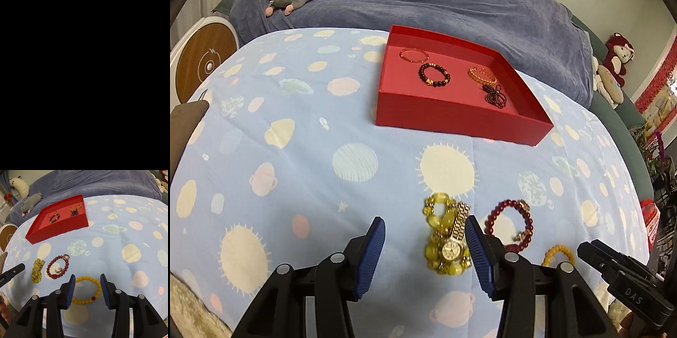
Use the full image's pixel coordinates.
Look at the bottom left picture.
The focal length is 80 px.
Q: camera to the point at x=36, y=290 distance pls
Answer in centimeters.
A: Approximately 17.3 cm.
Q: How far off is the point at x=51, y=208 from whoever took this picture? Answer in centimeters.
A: Around 37.7 cm.
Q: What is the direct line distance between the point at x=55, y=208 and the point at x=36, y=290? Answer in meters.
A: Around 0.414 m, point to point.
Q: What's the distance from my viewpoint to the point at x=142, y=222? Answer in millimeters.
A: The point at x=142, y=222 sits about 200 mm away.
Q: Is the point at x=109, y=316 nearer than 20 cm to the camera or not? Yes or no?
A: Yes.
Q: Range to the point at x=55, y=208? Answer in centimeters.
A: Depth: 38.4 cm.
